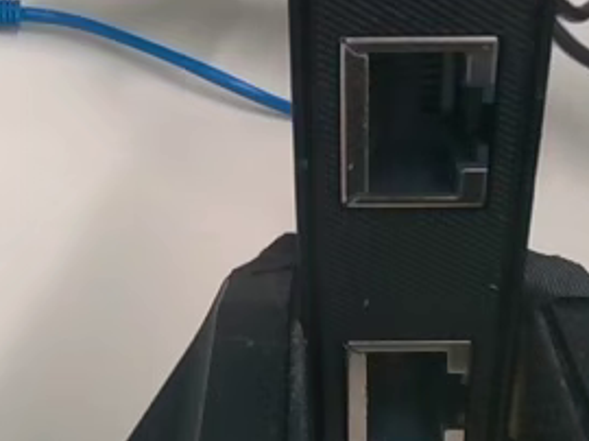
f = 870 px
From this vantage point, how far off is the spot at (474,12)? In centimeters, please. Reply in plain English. The range from the camera to the spot at (474,12) is 6.8 centimeters.
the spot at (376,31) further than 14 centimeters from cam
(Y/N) N.
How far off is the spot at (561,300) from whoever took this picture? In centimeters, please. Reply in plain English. Relative to the camera, the spot at (561,300) sits at a depth of 7.8 centimeters.
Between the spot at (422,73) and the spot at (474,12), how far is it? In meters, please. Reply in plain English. Measured in 3D, the distance from the spot at (474,12) to the spot at (422,73) is 0.006 meters.
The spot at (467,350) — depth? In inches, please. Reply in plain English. The spot at (467,350) appears at a camera distance of 3.1 inches.
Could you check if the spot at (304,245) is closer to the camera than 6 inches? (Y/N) Y.
